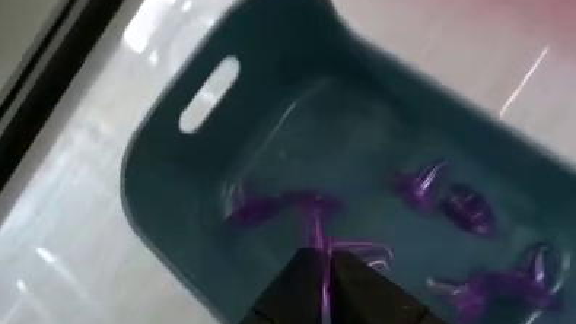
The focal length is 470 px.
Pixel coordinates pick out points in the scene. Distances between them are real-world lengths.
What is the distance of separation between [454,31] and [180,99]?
11.8 centimetres

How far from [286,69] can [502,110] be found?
0.088 m

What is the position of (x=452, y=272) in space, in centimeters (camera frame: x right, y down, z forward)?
(6.2, 4.2, 17.6)

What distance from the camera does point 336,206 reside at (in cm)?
19.6

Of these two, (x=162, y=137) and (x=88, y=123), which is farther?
(x=88, y=123)

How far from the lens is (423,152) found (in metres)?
0.190

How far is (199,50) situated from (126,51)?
0.107 meters

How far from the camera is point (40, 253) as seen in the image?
245 millimetres

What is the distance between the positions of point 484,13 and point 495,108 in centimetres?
4.2

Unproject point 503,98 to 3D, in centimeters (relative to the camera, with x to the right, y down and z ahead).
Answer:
(8.6, -2.5, 19.1)

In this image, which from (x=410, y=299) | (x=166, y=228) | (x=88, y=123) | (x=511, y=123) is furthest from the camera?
(x=88, y=123)

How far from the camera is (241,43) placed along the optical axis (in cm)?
17.6

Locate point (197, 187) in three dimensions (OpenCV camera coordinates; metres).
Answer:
(-0.037, 0.011, 0.195)

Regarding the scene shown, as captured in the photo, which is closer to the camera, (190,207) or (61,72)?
(190,207)

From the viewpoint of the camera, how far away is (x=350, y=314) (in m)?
0.080

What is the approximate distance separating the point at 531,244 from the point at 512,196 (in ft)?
0.061

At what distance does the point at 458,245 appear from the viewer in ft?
0.585

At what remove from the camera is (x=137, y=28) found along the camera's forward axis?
25.9cm

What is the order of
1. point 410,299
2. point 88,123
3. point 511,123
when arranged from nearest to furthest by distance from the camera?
point 410,299 < point 511,123 < point 88,123

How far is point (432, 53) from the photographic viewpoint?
0.204 metres

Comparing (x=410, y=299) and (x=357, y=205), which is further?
(x=357, y=205)

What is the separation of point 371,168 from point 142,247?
0.116 meters

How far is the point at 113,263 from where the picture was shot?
0.754ft
